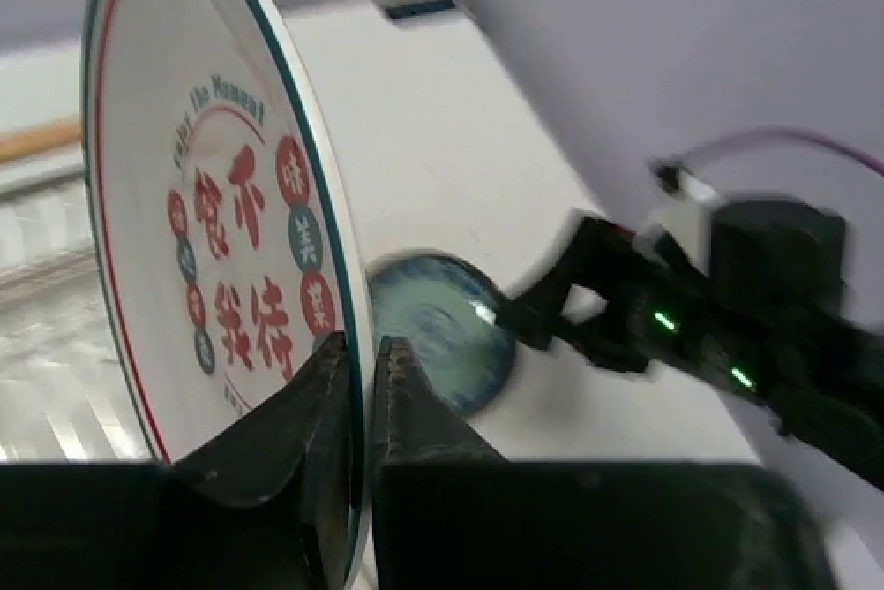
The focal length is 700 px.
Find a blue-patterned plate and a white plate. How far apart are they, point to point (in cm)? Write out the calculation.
Blue-patterned plate: at (433, 301), depth ≈ 61.3 cm
White plate: at (224, 241), depth ≈ 20.2 cm
Difference across the image ≈ 9.0 cm
Depth difference = 61.3 - 20.2 = 41.1 cm
Straight-line distance = √(difference across the image² + depth difference²) = √(9.0² + 41.1²) = 42.1 cm
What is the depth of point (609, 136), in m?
0.79
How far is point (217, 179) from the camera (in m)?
0.20
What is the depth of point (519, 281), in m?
0.68
